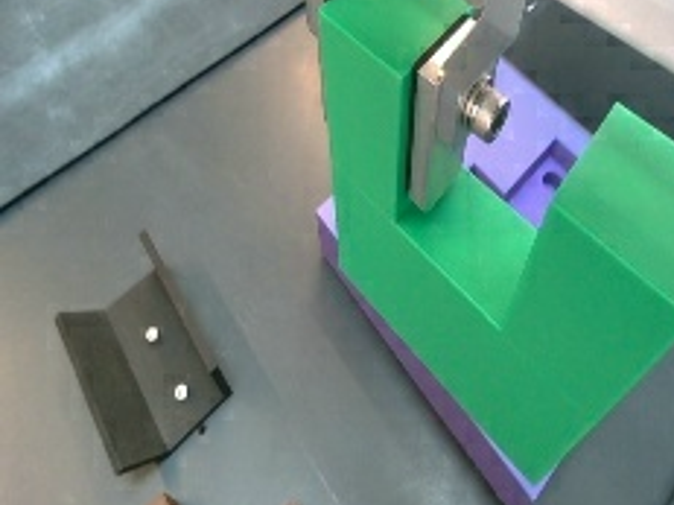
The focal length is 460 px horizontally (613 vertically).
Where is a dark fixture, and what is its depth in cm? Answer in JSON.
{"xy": [147, 372], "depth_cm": 37.7}
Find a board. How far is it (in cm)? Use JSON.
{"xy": [541, 153], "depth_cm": 41.2}
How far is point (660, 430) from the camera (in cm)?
36.3
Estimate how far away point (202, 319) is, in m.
0.404
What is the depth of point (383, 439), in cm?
36.2
